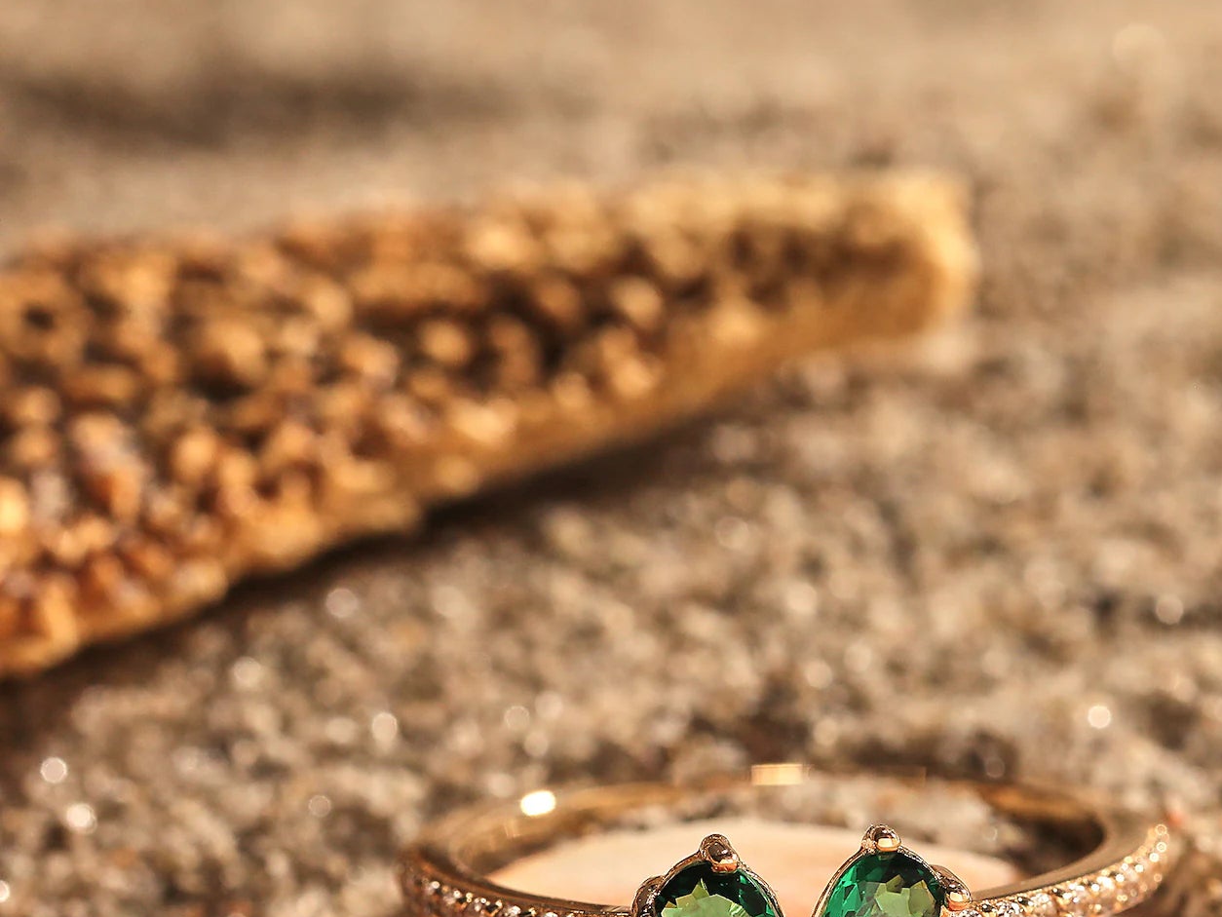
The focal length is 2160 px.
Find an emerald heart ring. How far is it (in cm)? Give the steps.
Pixel: (747, 911)
Opposite edges: (407, 893), (1163, 874)
Size in the image = sqrt((1163 - 407)^2 + (893 - 874)^2) = 756 px
True size ≈ 1.9 cm
Distance = focal length * true size / size in the image = 2160 * 1.9 / 756 = 5.4 cm
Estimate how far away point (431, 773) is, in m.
0.071
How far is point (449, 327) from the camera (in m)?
0.075
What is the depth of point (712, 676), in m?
0.074
